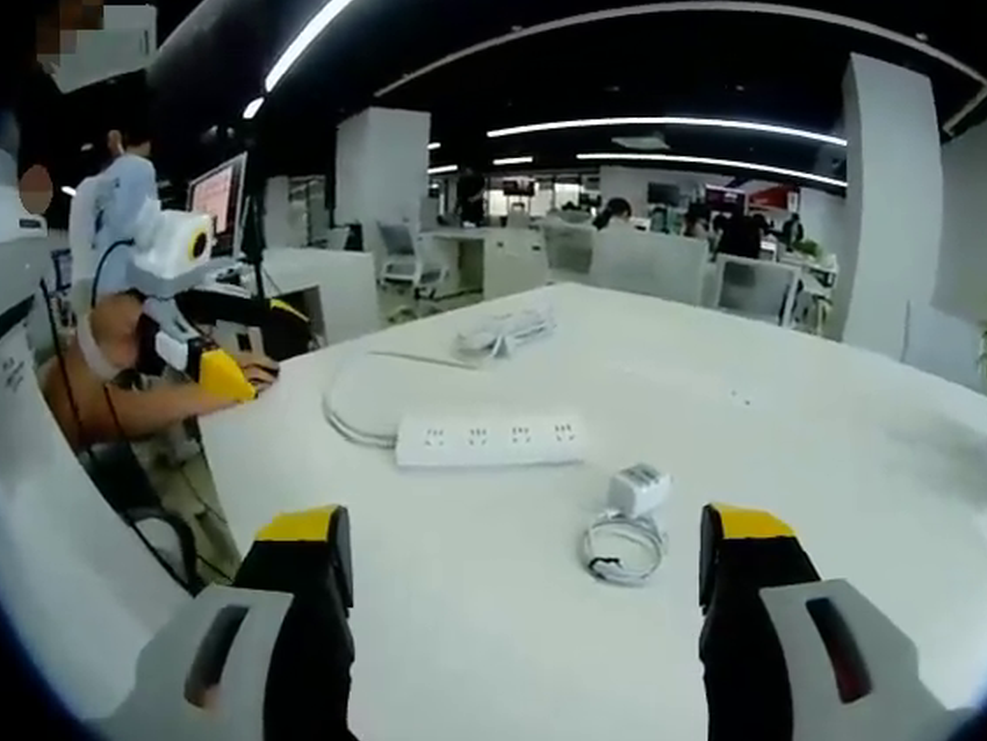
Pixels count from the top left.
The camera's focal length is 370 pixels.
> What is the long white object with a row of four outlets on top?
It is a white power strip.
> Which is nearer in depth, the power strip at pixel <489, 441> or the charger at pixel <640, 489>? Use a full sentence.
Depth-wise, of the power strip at pixel <489, 441> and the charger at pixel <640, 489>, the nearer is the charger.
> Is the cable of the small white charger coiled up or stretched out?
Coiled up
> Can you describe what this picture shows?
Two black, grey and yellow gripper fingers reach over a white table holding a power strip and a charger with a coiled cable, in an office with people and desks in the background.
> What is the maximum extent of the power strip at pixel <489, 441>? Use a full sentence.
The longest visible dimension of the power strip at pixel <489, 441> is 19.5 cm.
